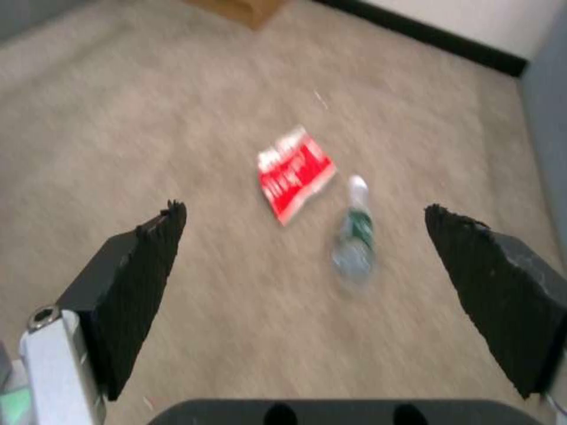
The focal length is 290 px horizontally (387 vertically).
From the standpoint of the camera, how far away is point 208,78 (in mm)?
712

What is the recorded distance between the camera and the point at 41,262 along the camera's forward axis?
1.318ft

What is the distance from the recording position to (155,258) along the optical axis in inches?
3.76

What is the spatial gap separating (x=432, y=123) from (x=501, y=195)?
0.212m

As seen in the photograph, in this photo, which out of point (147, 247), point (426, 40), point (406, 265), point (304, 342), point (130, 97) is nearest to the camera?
point (147, 247)

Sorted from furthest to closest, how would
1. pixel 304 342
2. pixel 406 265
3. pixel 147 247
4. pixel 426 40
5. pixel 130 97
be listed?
1. pixel 426 40
2. pixel 130 97
3. pixel 406 265
4. pixel 304 342
5. pixel 147 247

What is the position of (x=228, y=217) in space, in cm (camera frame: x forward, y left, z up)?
(49.1, 9.5, -0.4)

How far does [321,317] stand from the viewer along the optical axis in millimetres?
418

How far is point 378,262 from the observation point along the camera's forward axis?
48.6 centimetres

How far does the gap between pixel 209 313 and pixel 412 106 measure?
0.675 metres

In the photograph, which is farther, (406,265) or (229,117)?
(229,117)

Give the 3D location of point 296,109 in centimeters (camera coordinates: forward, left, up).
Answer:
(69.2, -2.9, 19.0)

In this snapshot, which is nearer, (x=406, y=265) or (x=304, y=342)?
(x=304, y=342)

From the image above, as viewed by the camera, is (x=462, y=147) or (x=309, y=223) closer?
(x=309, y=223)

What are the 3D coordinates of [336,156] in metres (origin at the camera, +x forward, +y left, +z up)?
(0.620, -0.114, 0.093)

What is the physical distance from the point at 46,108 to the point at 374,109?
0.731 m

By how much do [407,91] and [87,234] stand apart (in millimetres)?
811

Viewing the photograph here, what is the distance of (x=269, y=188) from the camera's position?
507 mm

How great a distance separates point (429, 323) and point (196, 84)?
61.6 centimetres

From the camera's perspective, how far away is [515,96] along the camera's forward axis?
2.954ft

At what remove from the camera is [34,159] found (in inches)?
19.59

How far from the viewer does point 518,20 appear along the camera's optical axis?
896mm

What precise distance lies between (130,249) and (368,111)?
2.396 ft
